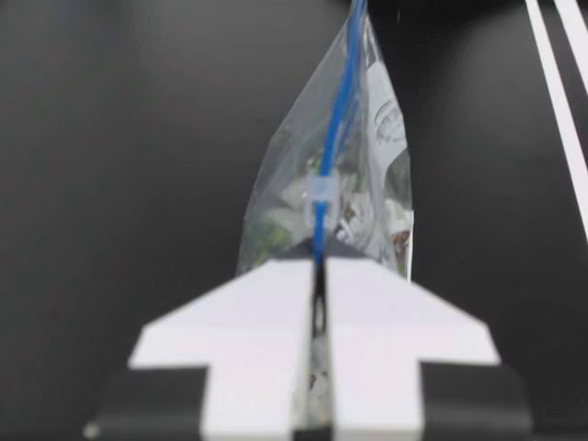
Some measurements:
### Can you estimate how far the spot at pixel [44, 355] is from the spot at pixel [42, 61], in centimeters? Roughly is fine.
Estimated: 27 centimetres.

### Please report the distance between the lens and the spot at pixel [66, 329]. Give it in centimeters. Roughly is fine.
Approximately 30 centimetres.

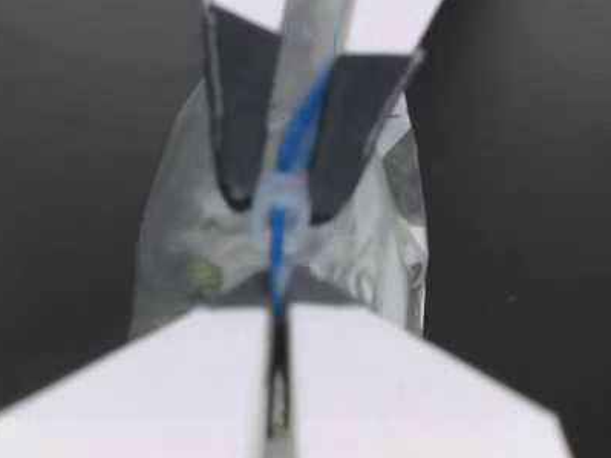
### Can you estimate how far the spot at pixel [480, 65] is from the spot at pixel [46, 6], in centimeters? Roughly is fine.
Estimated: 20 centimetres.

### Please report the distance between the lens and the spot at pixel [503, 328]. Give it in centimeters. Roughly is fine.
Approximately 34 centimetres.

